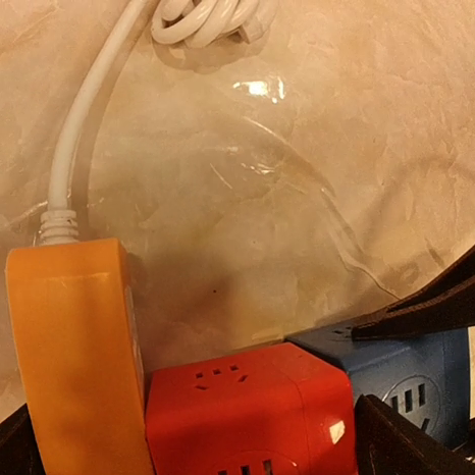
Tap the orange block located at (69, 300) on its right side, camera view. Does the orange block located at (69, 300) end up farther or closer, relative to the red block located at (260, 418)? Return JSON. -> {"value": "farther"}
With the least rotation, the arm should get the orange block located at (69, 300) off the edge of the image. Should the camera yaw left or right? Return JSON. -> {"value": "right"}
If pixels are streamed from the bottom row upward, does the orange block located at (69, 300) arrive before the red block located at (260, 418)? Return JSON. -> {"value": "no"}
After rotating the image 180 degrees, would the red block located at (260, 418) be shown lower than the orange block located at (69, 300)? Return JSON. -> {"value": "no"}
